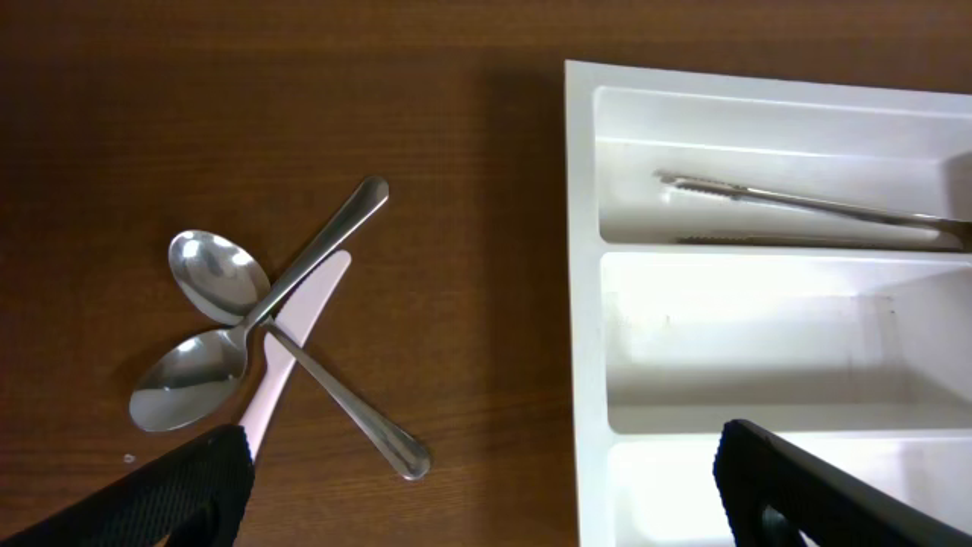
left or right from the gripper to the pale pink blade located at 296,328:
Left
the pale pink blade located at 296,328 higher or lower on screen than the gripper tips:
Higher
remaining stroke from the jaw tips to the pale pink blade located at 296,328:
174 millimetres
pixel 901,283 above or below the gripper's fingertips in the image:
Above
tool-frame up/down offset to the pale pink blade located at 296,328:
Down: 83 millimetres
